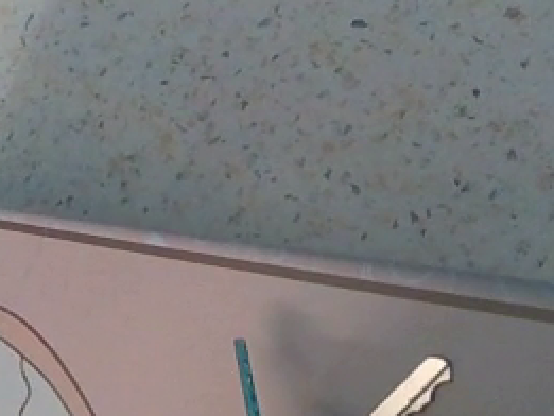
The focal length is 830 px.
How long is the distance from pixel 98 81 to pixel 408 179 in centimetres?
10.9

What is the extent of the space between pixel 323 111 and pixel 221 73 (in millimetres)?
36

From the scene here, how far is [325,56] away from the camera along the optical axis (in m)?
0.217

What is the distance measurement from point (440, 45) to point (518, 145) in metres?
0.033

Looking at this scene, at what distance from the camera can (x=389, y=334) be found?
0.368 feet

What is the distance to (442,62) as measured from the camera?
0.658 ft

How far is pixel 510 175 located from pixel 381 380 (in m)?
0.090

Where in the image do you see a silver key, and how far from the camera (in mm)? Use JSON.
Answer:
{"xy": [395, 414], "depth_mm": 108}

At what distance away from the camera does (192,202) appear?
22.9 cm

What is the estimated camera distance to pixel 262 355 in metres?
0.118

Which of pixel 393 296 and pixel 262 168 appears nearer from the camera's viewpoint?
pixel 393 296

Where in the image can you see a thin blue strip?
[251, 402]

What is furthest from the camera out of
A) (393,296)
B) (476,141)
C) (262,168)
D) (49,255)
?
(262,168)

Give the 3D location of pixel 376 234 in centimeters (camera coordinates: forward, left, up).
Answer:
(20.0, -2.4, -0.6)

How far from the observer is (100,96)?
0.835 ft

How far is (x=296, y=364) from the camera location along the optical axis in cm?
11.6

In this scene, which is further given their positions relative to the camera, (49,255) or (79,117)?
(79,117)

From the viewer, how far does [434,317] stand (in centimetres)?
11.0

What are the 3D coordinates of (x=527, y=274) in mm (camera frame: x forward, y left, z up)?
(181, -54, -14)
